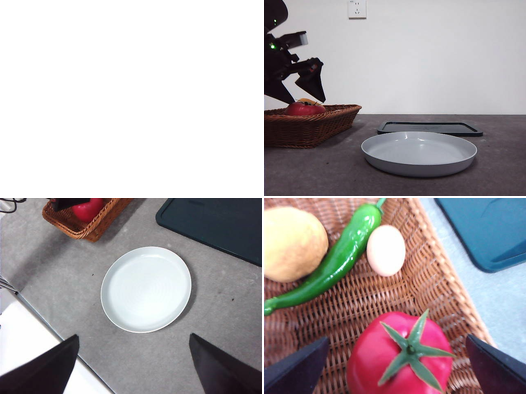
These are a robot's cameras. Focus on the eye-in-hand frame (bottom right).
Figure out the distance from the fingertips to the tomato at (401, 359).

My estimate: 1.2 cm.

